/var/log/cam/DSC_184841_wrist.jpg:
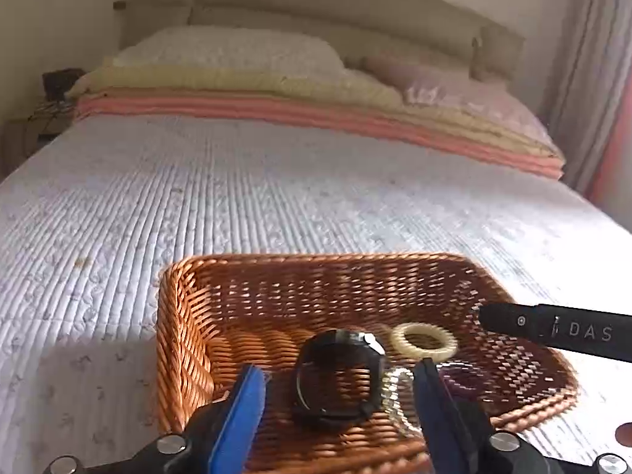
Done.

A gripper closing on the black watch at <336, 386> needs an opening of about 59 millimetres.
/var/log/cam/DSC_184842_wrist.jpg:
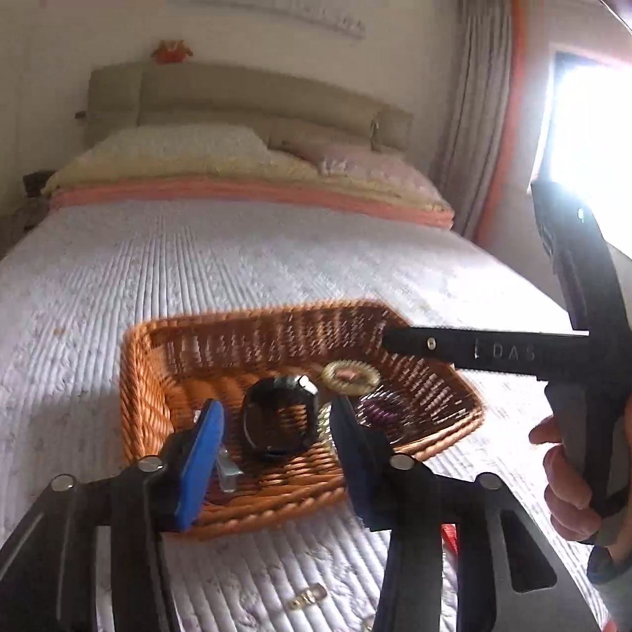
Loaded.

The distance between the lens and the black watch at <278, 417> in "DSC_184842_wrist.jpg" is 228 millimetres.
